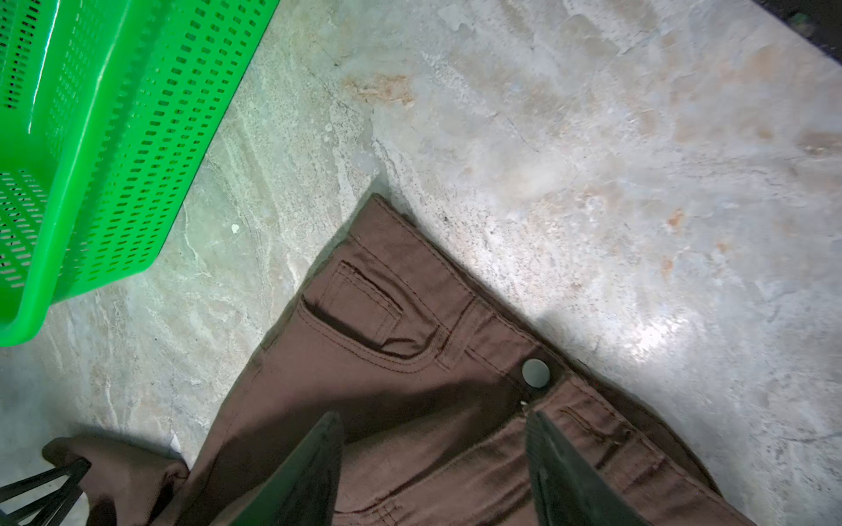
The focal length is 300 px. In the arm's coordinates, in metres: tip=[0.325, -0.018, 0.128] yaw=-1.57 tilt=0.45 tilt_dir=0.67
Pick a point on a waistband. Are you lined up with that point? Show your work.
Waistband: pixel (424, 255)
Going straight down, the gripper lands at: (475, 320)
Offset right in the image ≈ -0.037 m
Offset up in the image ≈ 0.039 m
Image right, in the arm's axes = (cos(yaw), sin(yaw)) = (cos(-1.57), sin(-1.57)) = (0.001, -1.000)
Image up, in the arm's axes = (-sin(yaw), cos(yaw)) = (1.000, 0.001)
Move = offset right × image right + offset up × image up = -0.037 × (0.001, -1.000) + 0.039 × (1.000, 0.001) = (0.039, 0.037) m
Target = tip + move = (0.325, -0.018) + (0.039, 0.037) = (0.364, 0.019) m
Distance to move = √(0.039² + 0.037²) = 0.054 m
Lined up (within 0.02 m)? 0.054 ≥ 0.02, so no
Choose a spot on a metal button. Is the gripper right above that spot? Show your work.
Metal button: pixel (536, 373)
Going straight down, the gripper lands at: (475, 320)
Offset right in the image ≈ 0.039 m
Offset up in the image ≈ -0.030 m
Image right, in the arm's axes = (cos(yaw), sin(yaw)) = (cos(-1.57), sin(-1.57)) = (0.001, -1.000)
Image up, in the arm's axes = (-sin(yaw), cos(yaw)) = (1.000, 0.001)
Move = offset right × image right + offset up × image up = 0.039 × (0.001, -1.000) + (-0.030) × (1.000, 0.001) = (-0.030, -0.039) m
Target = tip + move = (0.325, -0.018) + (-0.030, -0.039) = (0.295, -0.057) m
Distance to move = √((-0.030)² + (-0.039)²) = 0.049 m
Lined up (within 0.02 m)? 0.049 ≥ 0.02, so no
